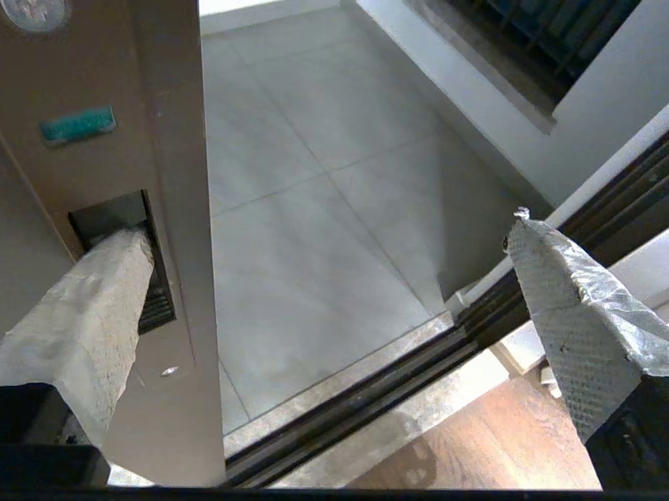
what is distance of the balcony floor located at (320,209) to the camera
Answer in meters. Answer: 1.426 meters
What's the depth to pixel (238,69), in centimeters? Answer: 165.9 centimeters
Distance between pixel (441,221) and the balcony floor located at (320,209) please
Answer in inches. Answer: 15.6 inches
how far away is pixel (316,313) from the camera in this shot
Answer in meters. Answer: 1.250 meters
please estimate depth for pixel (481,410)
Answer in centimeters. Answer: 118.7 centimeters
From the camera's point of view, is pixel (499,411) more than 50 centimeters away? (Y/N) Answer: Y
